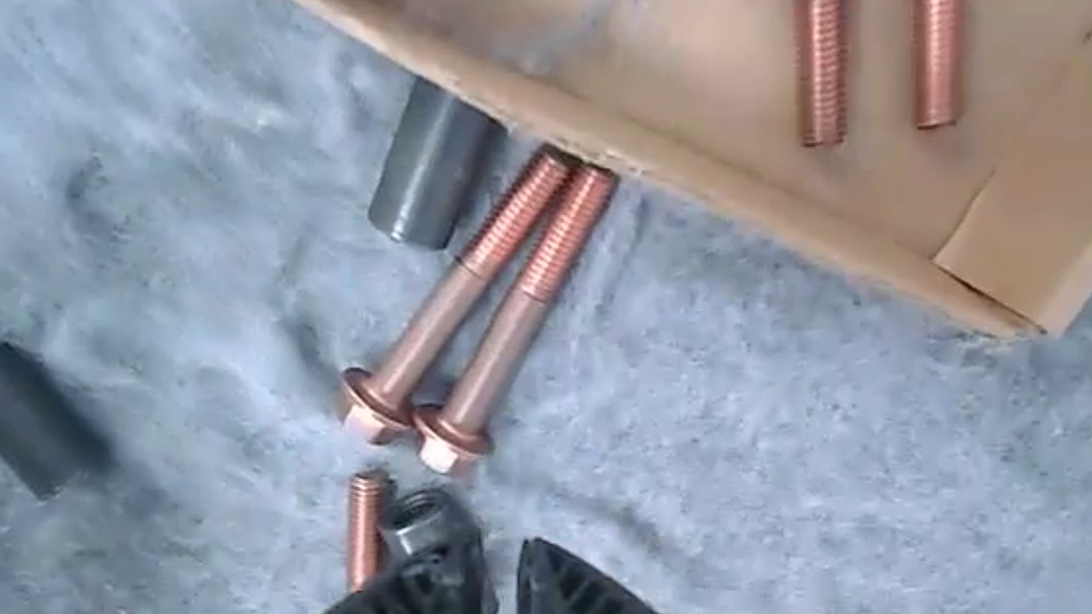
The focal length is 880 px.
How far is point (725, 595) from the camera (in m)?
0.227
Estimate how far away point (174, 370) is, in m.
0.206
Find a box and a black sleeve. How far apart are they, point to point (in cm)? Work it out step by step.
Box: pixel (1020, 245), depth ≈ 17.1 cm
Black sleeve: pixel (434, 165), depth ≈ 17.6 cm
Offset in the image plane ≈ 11.6 cm
Depth offset = 17.6 - 17.1 = 0.5 cm
Straight-line distance = √(offset in the image plane² + depth offset²) = √(11.6² + 0.5²) = 11.6 cm
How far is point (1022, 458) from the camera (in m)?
0.212
